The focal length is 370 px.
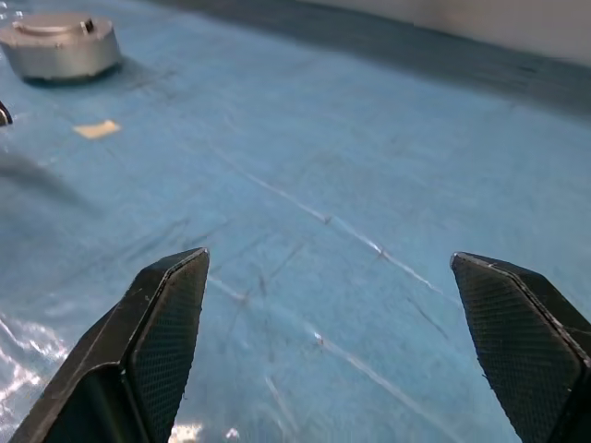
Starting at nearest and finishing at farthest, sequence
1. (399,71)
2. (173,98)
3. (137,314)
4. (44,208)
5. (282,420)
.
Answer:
(137,314) → (282,420) → (44,208) → (173,98) → (399,71)

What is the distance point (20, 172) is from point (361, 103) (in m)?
0.266

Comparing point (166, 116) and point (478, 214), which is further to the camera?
point (166, 116)

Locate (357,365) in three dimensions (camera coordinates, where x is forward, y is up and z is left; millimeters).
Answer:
(144, -56, -26)

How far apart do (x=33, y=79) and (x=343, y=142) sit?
0.308 meters

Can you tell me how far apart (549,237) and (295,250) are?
0.471 feet

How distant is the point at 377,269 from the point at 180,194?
0.124 metres

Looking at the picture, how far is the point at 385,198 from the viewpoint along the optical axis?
0.223m

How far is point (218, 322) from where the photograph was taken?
156 mm

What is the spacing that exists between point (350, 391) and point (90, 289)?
0.407 feet

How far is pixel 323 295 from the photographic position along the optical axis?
16.8cm

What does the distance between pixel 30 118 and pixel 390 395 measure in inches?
12.84

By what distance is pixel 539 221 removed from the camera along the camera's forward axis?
0.213 m

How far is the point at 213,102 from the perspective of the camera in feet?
1.043

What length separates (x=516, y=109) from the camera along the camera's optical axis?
1.083 feet

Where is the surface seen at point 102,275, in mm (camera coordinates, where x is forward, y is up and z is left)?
(173, -25, 91)

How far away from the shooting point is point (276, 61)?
0.402 metres

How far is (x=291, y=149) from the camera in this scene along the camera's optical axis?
264 millimetres

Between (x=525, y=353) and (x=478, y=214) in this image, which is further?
(x=478, y=214)

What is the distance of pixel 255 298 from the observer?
166 millimetres

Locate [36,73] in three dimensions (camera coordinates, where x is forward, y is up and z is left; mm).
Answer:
(327, 137, 233)

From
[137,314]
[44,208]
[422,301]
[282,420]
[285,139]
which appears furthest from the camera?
[285,139]

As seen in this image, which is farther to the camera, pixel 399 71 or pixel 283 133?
pixel 399 71
